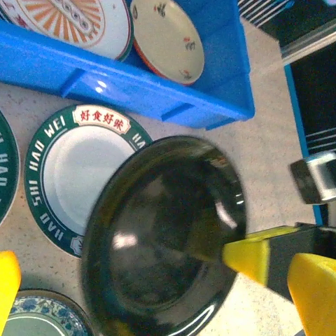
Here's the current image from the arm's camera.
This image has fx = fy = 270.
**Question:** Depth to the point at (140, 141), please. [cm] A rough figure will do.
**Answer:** 36

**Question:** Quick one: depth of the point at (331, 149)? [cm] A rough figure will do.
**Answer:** 75

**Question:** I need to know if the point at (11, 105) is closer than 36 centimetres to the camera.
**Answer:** Yes.

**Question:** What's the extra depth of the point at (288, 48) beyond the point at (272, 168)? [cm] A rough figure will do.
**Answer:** 19

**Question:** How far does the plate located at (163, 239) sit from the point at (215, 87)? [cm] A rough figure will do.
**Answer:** 31

